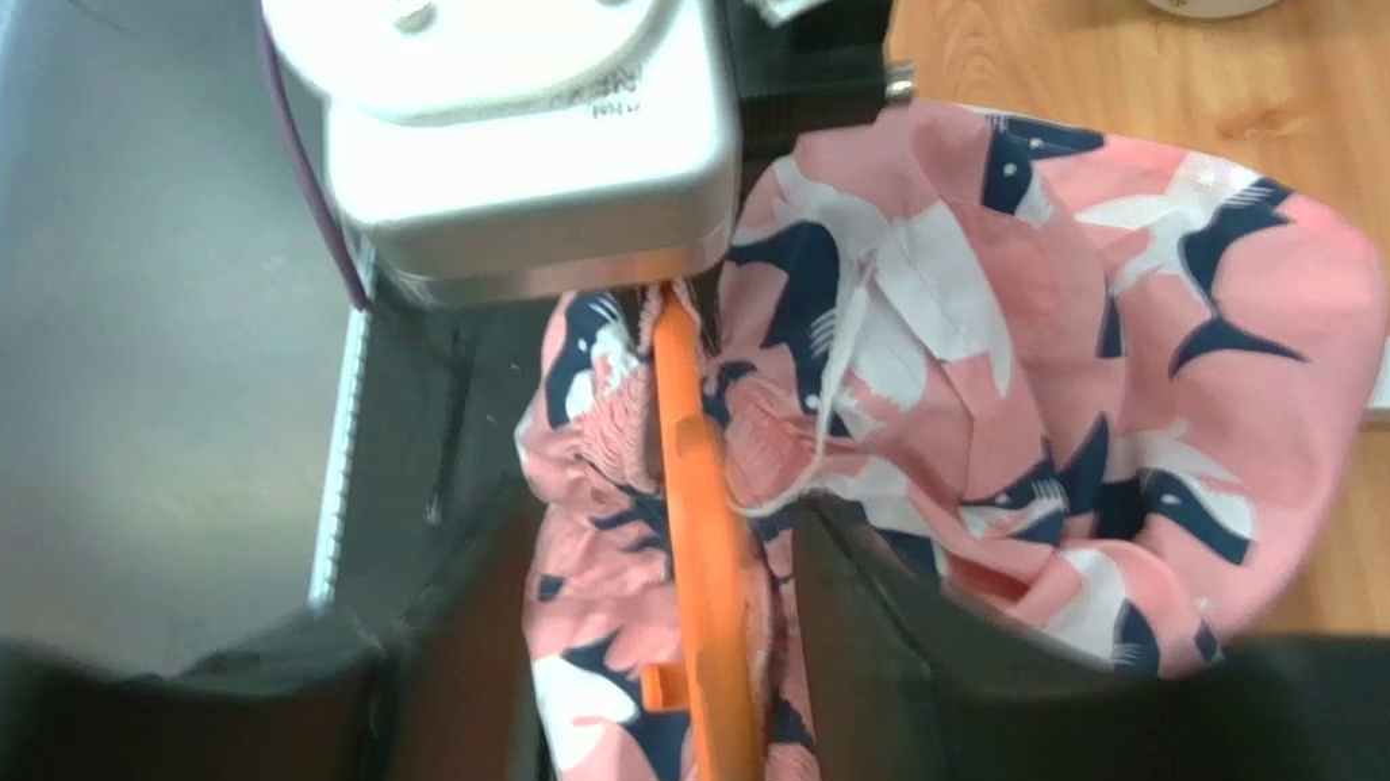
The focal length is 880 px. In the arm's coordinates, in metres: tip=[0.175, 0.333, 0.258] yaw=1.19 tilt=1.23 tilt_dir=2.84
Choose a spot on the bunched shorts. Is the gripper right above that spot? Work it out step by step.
Bunched shorts: pixel (1075, 330)
Going straight down, the gripper lands at: (800, 630)
Error right in the image ≈ 0.112 m
Error up in the image ≈ 0.100 m
Image right, in the arm's axes = (cos(yaw), sin(yaw)) = (cos(1.19), sin(1.19)) = (0.372, 0.928)
Image up, in the arm's axes = (-sin(yaw), cos(yaw)) = (-0.928, 0.372)
Move = error right × image right + error up × image up = 0.112 × (0.372, 0.928) + 0.100 × (-0.928, 0.372) = (-0.051, 0.141) m
New position = tip + move = (0.175, 0.333) + (-0.051, 0.141) = (0.124, 0.474) m
Distance to move = √((-0.051)² + 0.141²) = 0.150 m
Lined up (within 0.02 m)? 0.150 ≥ 0.02, so no
